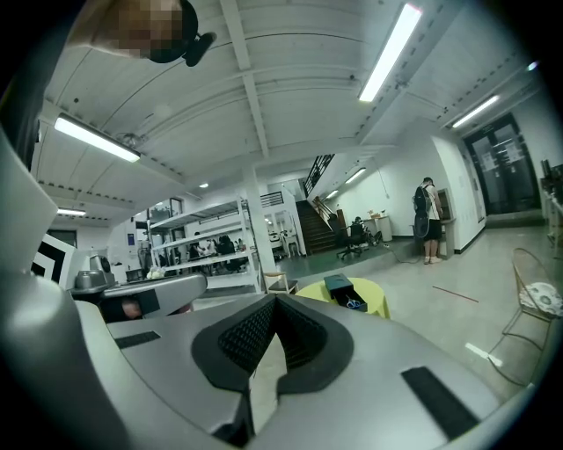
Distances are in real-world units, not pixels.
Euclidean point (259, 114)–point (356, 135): 2.11 meters
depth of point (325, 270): 2.35 meters
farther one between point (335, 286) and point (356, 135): point (356, 135)
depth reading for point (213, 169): 2.34 meters
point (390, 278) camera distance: 1.75 meters
